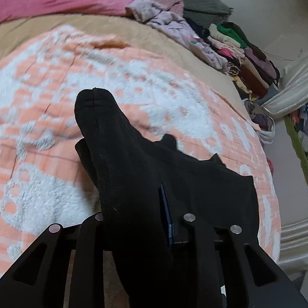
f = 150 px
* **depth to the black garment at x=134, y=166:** 9.2 cm.
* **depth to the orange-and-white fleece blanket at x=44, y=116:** 14.8 cm.
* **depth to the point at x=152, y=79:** 31.6 cm.
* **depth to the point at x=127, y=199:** 7.8 cm.
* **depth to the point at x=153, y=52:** 41.5 cm.
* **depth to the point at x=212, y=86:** 56.0 cm.
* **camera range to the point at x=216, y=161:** 28.7 cm.
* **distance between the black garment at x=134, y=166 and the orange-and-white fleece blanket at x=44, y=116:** 14.3 cm.
